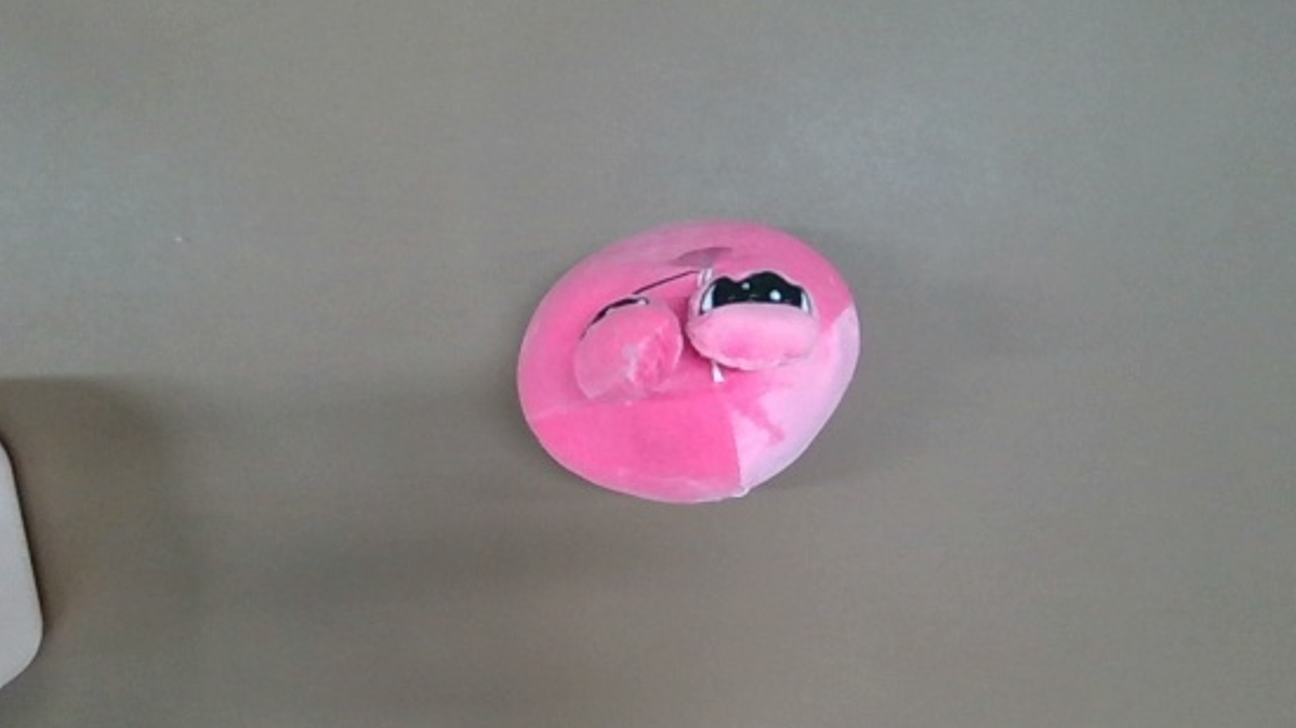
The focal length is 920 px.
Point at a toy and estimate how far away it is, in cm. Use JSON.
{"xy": [689, 356], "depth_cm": 41.7}
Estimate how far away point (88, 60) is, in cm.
55.3
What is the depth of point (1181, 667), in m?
0.602
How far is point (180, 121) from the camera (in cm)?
55.9
